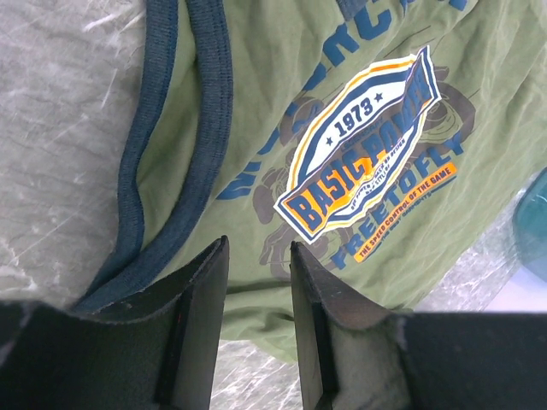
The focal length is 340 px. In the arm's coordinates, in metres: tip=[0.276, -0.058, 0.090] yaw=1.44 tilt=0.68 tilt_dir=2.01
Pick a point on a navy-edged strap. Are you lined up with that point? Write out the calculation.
Navy-edged strap: pixel (208, 19)
Where the gripper would land if lowered vertically: (205, 193)
Gap right in the picture ≈ 0.012 m
Gap up in the picture ≈ 0.088 m
Picture right, in the arm's axes = (cos(yaw), sin(yaw)) = (cos(1.44), sin(1.44)) = (0.130, 0.991)
Picture up, in the arm's axes = (-sin(yaw), cos(yaw)) = (-0.991, 0.130)
Move = gap right × picture right + gap up × picture up = 0.012 × (0.130, 0.991) + 0.088 × (-0.991, 0.130) = (-0.086, 0.023) m
Goal = tip + move = (0.276, -0.058) + (-0.086, 0.023) = (0.190, -0.035) m
Length of the move = √((-0.086)² + 0.023²) = 0.089 m
Lined up (within 0.02 m)? 0.089 ≥ 0.02, so no
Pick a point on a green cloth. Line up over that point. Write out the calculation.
Green cloth: pixel (500, 94)
Where the gripper would land if lowered vertically: (205, 193)
Gap right in the picture ≈ 0.334 m
Gap up in the picture ≈ 0.018 m
Picture right, in the arm's axes = (cos(yaw), sin(yaw)) = (cos(1.44), sin(1.44)) = (0.130, 0.991)
Picture up, in the arm's axes = (-sin(yaw), cos(yaw)) = (-0.991, 0.130)
Move = gap right × picture right + gap up × picture up = 0.334 × (0.130, 0.991) + 0.018 × (-0.991, 0.130) = (0.026, 0.333) m
Goal = tip + move = (0.276, -0.058) + (0.026, 0.333) = (0.302, 0.275) m
Length of the move = √(0.026² + 0.333²) = 0.334 m
Lined up before moving (within 0.02 m)? 0.334 ≥ 0.02, so no
